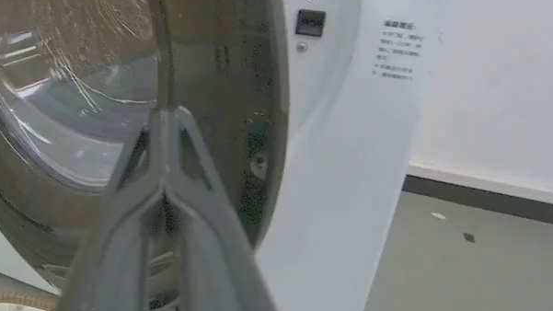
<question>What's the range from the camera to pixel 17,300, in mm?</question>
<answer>489 mm from the camera.</answer>
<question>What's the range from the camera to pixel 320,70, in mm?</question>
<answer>410 mm from the camera.</answer>
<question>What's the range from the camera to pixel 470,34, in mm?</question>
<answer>859 mm from the camera.</answer>
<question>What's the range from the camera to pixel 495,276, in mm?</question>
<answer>880 mm from the camera.</answer>
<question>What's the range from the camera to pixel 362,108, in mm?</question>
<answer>406 mm from the camera.</answer>
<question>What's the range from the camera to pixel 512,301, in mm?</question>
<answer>839 mm from the camera.</answer>
